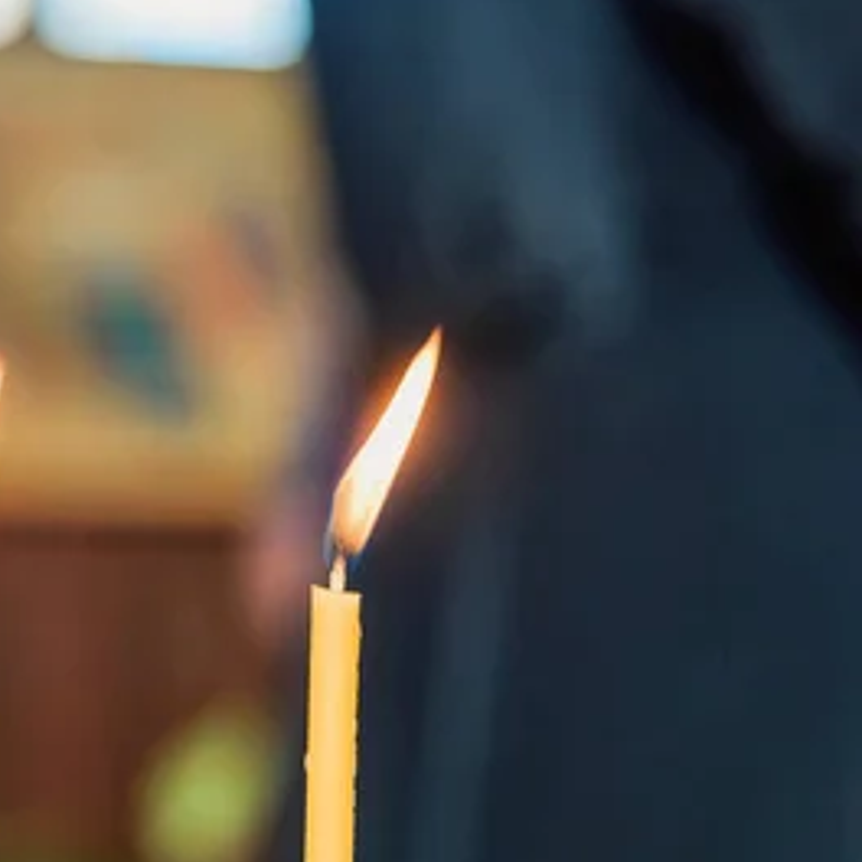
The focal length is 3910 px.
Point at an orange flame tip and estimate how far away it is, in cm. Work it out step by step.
Location: (383, 455)
Edge pixels: (337, 569), (439, 331)
Size in pixels = sqrt((439 - 337)**2 + (569 - 331)**2) = 259 px
True size ~ 3.9 cm
Distance from the camera = focal length * true size / size in pixels = 3910 * 3.9 / 259 = 58.9 cm
